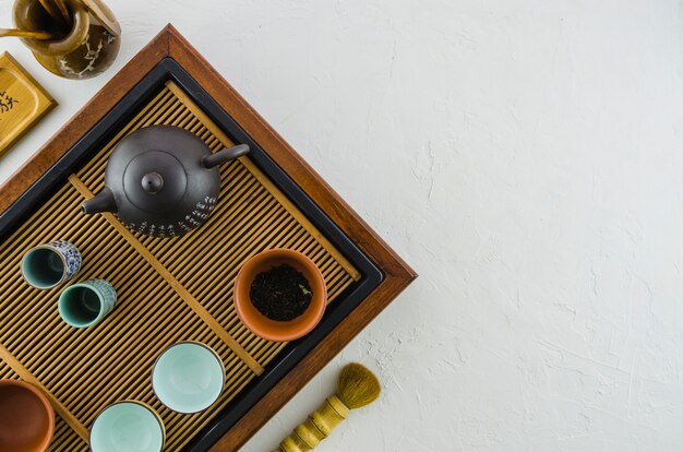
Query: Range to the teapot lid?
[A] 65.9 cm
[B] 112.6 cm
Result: [A] 65.9 cm
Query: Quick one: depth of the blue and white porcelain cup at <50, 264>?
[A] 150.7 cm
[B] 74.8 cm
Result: [B] 74.8 cm
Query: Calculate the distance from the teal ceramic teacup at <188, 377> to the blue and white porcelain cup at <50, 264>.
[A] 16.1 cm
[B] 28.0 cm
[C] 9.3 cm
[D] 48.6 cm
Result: [A] 16.1 cm
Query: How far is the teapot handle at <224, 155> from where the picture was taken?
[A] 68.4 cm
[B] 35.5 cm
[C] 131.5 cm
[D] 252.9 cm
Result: [A] 68.4 cm
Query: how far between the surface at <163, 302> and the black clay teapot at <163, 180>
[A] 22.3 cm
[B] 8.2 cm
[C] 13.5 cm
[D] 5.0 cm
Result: [C] 13.5 cm
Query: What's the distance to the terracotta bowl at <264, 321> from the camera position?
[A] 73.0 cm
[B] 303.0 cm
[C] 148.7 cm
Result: [A] 73.0 cm
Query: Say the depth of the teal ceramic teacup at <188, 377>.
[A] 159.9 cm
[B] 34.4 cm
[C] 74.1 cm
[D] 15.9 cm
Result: [C] 74.1 cm
